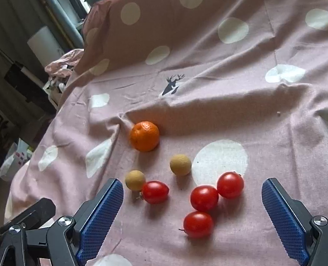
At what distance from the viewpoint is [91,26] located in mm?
556

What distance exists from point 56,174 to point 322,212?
407 millimetres

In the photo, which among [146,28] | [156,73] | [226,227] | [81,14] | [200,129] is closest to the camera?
[226,227]

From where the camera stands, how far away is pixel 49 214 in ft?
0.472

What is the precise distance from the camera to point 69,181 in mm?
311

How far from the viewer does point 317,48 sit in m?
0.261

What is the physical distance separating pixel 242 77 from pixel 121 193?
264 mm

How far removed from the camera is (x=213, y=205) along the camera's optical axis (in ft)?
0.607

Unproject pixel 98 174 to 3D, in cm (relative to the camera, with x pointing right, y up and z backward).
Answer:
(-9.3, -5.7, -26.5)

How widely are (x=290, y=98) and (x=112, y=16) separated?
55.5cm

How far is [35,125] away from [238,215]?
206.5cm

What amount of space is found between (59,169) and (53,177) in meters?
0.023

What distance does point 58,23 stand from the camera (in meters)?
0.948

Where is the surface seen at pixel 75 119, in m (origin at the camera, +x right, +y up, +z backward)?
(-0.216, 0.030, -0.451)

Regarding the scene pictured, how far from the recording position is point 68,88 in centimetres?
57.2

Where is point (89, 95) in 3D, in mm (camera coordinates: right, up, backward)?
(-196, 95, -492)

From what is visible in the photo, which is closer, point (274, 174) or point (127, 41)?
point (274, 174)

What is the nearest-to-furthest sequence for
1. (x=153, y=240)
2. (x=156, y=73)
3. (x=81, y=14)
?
(x=153, y=240)
(x=156, y=73)
(x=81, y=14)

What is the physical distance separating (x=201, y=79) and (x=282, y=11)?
0.830 feet

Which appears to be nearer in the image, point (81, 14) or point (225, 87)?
point (225, 87)

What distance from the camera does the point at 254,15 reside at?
1.130 ft

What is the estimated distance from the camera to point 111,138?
11.76 inches

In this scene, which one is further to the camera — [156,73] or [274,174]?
[156,73]
